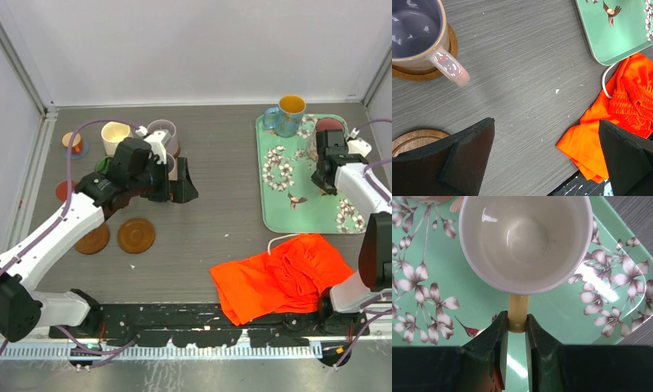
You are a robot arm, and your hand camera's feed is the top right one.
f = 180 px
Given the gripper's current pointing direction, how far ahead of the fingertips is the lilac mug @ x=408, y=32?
Roughly 155 millimeters ahead of the tips.
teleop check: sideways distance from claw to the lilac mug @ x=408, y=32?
Approximately 202 millimeters left.
